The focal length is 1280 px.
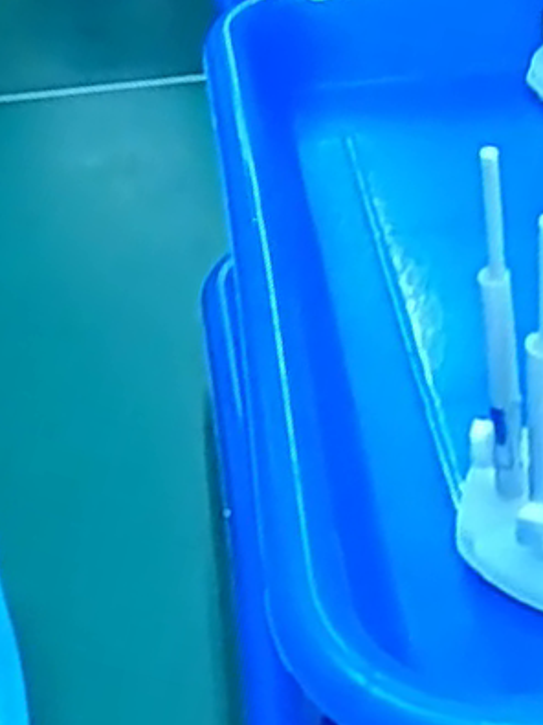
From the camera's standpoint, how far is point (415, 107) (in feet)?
1.151

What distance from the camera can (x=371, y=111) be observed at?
13.89 inches

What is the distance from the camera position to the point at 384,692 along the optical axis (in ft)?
0.565

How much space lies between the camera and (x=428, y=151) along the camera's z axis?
347 mm

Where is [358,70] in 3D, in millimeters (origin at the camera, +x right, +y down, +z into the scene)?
(25, -82, 356)

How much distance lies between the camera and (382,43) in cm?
35.4

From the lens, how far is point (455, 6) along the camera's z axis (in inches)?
13.86

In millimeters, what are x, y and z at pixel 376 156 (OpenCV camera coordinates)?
(29, -56, 349)

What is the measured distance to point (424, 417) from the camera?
0.263 meters

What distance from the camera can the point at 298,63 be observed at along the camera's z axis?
13.91 inches

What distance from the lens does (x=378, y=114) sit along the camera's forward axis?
352 millimetres

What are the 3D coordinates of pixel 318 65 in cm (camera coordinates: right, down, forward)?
(1.3, -8.3, 35.4)
